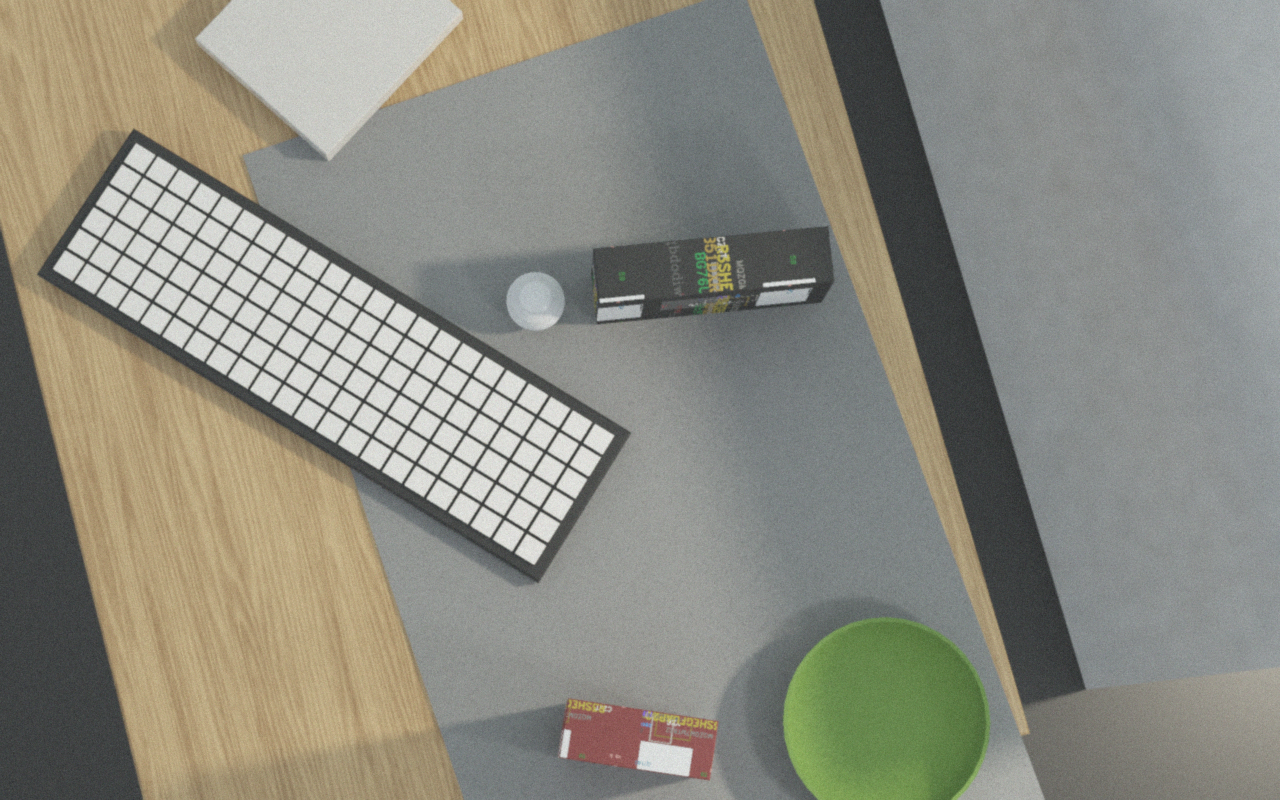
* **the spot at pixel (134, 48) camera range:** 1.89m.
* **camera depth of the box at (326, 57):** 1.87m.
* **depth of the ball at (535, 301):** 1.83m.
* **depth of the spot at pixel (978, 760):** 1.80m.
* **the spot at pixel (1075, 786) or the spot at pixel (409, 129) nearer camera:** The spot at pixel (409, 129).
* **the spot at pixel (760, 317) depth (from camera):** 1.88m.
